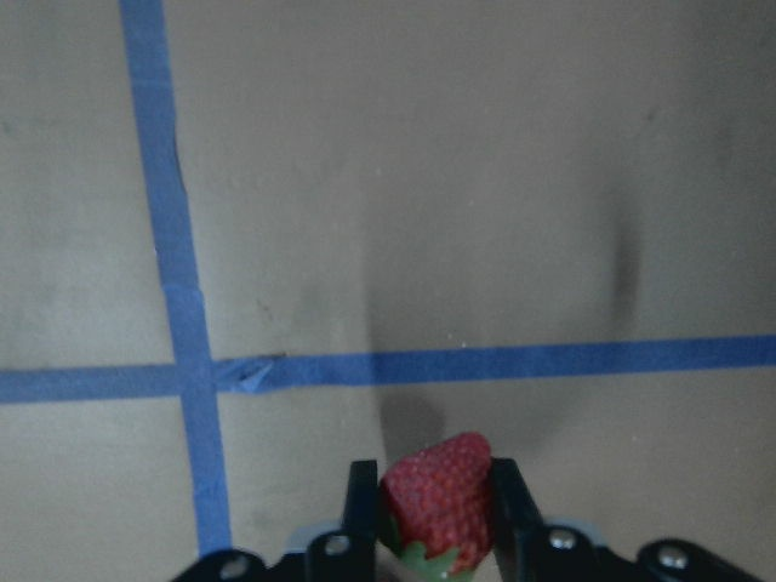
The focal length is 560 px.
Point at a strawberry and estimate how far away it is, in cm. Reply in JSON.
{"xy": [434, 490], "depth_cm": 13.5}
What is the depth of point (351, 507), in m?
0.131
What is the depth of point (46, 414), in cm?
15.8
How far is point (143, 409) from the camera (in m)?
0.159
